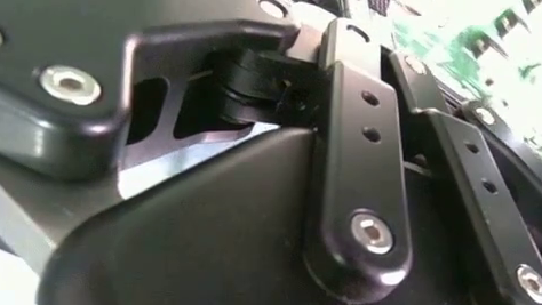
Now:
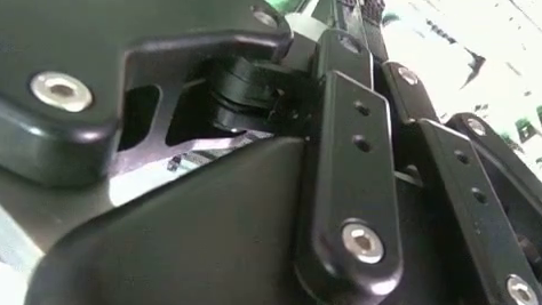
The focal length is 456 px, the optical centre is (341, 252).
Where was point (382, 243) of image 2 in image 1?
moved
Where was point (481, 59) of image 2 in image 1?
out of view
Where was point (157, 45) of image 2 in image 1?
moved
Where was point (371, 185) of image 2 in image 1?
moved
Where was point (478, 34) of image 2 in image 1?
out of view
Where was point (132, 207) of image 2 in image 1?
on the gripper
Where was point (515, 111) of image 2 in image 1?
out of view
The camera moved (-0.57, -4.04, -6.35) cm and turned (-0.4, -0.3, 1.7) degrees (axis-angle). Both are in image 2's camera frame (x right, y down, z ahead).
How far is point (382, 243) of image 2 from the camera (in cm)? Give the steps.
Same point in image 1: it moved, so can't triangulate
Depth by eye: about 7.5 cm
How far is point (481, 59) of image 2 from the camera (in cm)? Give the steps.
Same point in image 1: out of view, so can't triangulate
Depth by eye: about 16.2 cm
